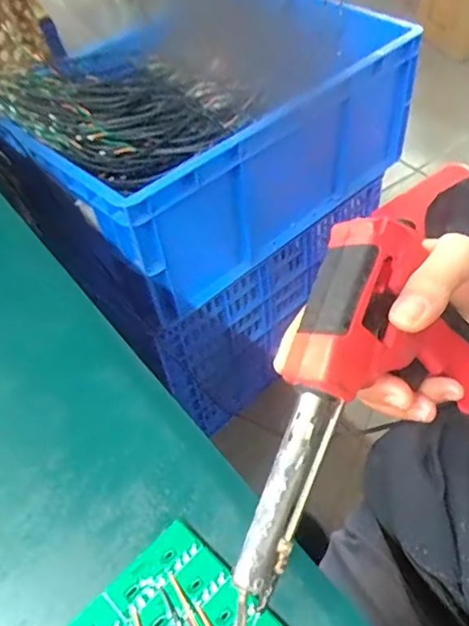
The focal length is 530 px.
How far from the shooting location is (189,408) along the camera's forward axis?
0.996m

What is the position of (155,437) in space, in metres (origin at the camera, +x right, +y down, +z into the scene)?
(-0.045, 0.073, 0.305)

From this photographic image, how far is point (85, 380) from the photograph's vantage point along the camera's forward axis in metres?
0.340

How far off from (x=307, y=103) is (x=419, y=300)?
0.654 m

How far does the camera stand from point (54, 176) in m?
0.712

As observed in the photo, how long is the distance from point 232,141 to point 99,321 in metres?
0.408

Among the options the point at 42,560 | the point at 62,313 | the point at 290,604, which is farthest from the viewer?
the point at 62,313

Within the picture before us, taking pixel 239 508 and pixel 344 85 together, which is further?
pixel 344 85

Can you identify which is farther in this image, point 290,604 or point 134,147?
point 134,147

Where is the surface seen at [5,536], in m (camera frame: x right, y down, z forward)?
(-0.121, 0.119, 0.276)

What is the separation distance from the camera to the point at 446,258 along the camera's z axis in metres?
0.244

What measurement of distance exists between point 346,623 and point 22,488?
7.37 inches

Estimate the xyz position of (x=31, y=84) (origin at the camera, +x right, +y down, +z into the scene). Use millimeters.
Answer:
(-294, -327, 829)

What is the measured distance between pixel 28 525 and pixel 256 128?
59.8 centimetres

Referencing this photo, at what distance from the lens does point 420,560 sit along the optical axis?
38.3 cm

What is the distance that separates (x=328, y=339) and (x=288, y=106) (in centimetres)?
63.9

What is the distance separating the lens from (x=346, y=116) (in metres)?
0.889

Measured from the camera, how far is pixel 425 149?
1922mm

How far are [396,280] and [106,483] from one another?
18.7 centimetres

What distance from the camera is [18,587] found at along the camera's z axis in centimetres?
25.6

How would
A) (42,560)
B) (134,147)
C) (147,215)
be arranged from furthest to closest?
1. (134,147)
2. (147,215)
3. (42,560)

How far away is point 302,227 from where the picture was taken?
3.042ft
